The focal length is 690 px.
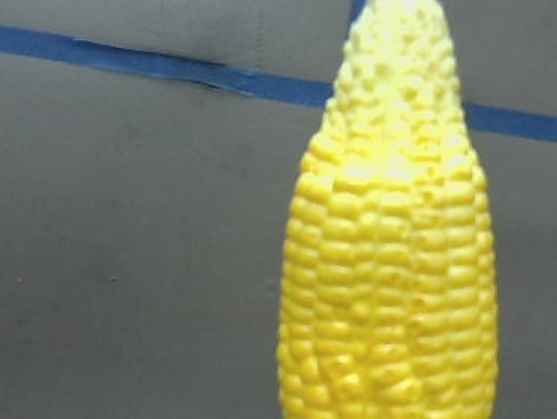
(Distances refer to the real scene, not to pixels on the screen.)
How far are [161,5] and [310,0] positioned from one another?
5.4cm

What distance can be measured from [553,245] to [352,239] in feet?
0.546

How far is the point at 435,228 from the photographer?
12.3cm

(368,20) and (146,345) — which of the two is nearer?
(368,20)

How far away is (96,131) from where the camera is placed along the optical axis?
0.265 m

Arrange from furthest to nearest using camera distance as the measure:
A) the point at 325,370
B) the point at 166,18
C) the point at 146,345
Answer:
the point at 146,345
the point at 166,18
the point at 325,370

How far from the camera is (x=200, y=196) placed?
26.6cm

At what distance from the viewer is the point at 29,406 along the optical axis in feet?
0.934

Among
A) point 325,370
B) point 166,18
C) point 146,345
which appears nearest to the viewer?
point 325,370

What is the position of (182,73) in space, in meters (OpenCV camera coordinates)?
(-0.035, -0.050, 0.259)

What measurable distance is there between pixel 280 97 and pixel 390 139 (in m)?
0.137

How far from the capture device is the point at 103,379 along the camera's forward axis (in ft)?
0.921

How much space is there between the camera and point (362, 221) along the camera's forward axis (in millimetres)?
124

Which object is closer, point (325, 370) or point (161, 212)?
point (325, 370)

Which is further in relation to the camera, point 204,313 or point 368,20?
point 204,313

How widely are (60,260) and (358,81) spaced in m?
0.180

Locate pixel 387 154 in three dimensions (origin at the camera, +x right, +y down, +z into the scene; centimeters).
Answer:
(2.0, -1.0, 12.5)

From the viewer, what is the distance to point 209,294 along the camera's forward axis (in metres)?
0.272

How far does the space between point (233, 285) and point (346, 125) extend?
15.1 centimetres

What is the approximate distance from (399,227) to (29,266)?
194 millimetres

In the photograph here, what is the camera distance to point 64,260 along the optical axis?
10.78 inches

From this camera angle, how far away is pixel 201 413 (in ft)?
0.921

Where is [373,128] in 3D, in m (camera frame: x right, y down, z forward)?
(0.018, -0.015, 0.127)
